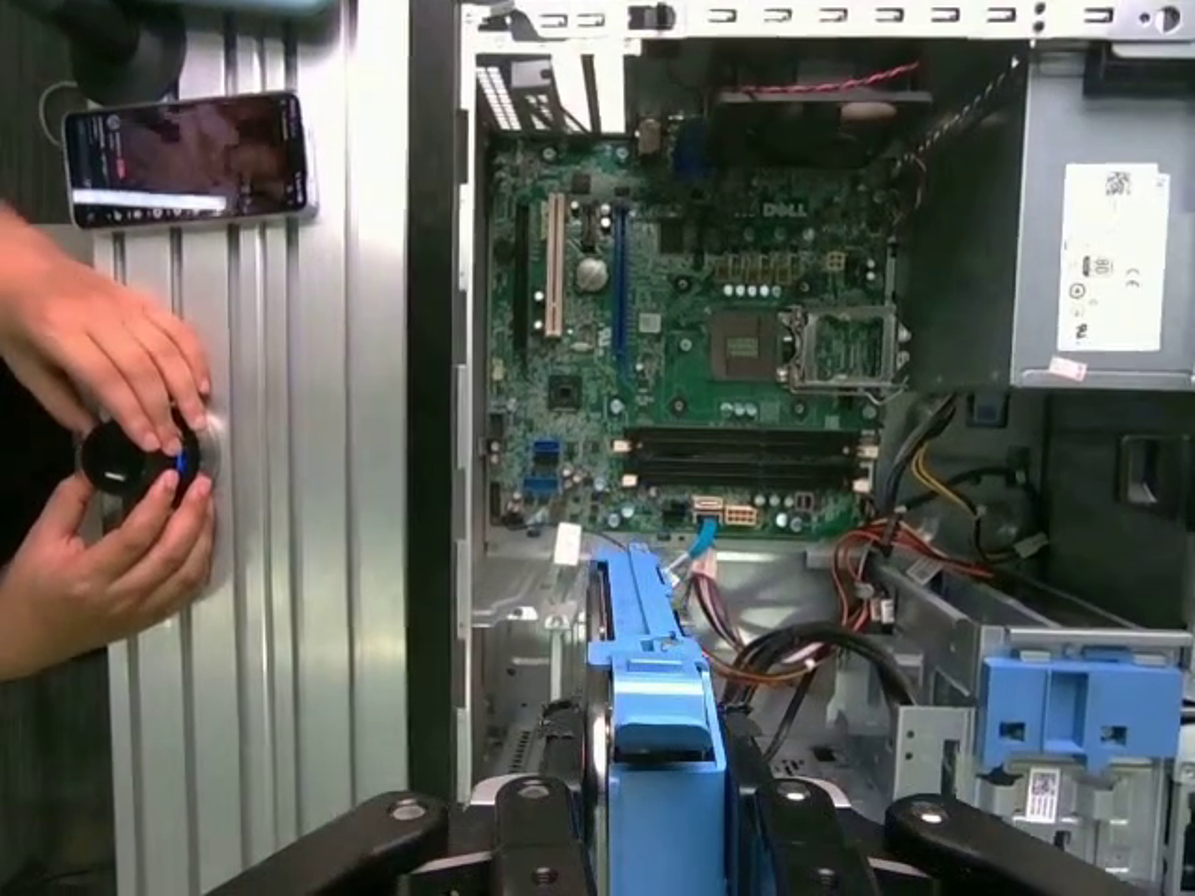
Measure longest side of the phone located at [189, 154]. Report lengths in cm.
16.5 centimetres.
